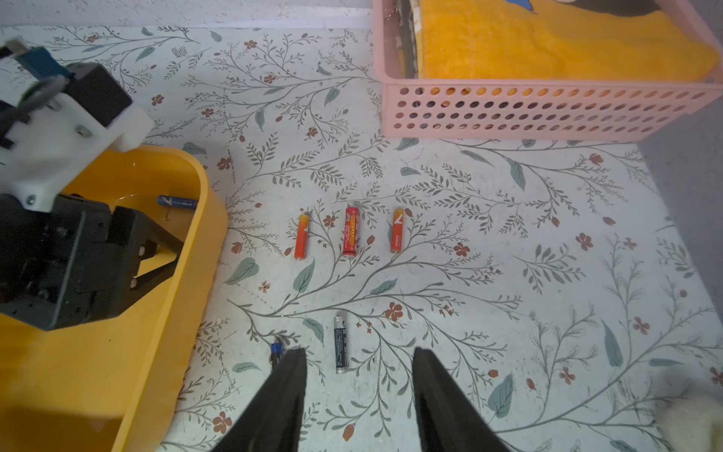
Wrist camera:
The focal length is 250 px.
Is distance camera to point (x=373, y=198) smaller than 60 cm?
Yes
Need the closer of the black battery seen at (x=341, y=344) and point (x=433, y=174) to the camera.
The black battery seen at (x=341, y=344)
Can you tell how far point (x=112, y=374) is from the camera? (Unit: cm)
21.7 cm
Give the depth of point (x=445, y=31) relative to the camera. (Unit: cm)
23.3 cm
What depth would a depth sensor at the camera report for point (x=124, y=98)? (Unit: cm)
17.3 cm
